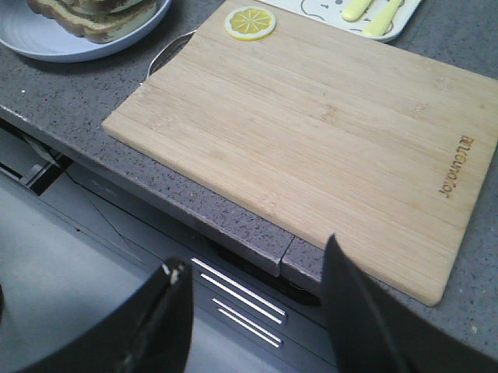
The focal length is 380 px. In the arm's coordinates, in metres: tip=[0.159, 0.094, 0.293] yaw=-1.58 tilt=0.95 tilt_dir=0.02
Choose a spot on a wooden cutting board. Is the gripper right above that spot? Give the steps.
Wooden cutting board: pixel (331, 130)
Going straight down, the gripper lands at: (267, 366)
Gap right in the image ≈ 0.066 m
Gap up in the image ≈ 0.197 m
Image right, in the arm's axes = (cos(yaw), sin(yaw)) = (cos(-1.58), sin(-1.58)) = (-0.009, -1.000)
Image up, in the arm's axes = (-sin(yaw), cos(yaw)) = (1.000, -0.009)
Move = gap right × image right + gap up × image up = 0.066 × (-0.009, -1.000) + 0.197 × (1.000, -0.009) = (0.196, -0.068) m
Goal = tip + move = (0.159, 0.094) + (0.196, -0.068) = (0.355, 0.026) m
Length of the move = √(0.196² + (-0.068)²) = 0.207 m
Lined up (within 0.02 m)? 0.207 ≥ 0.02, so no
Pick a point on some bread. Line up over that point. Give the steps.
Bread: pixel (97, 27)
Going straight down, the gripper lands at: (267, 366)
Gap right in the image ≈ -0.179 m
Gap up in the image ≈ 0.349 m
Image right, in the arm's axes = (cos(yaw), sin(yaw)) = (cos(-1.58), sin(-1.58)) = (-0.009, -1.000)
Image up, in the arm's axes = (-sin(yaw), cos(yaw)) = (1.000, -0.009)
Move = gap right × image right + gap up × image up = -0.179 × (-0.009, -1.000) + 0.349 × (1.000, -0.009) = (0.351, 0.176) m
Goal = tip + move = (0.159, 0.094) + (0.351, 0.176) = (0.510, 0.270) m
Length of the move = √(0.351² + 0.176²) = 0.393 m
Lined up before moving (within 0.02 m)? 0.393 ≥ 0.02, so no
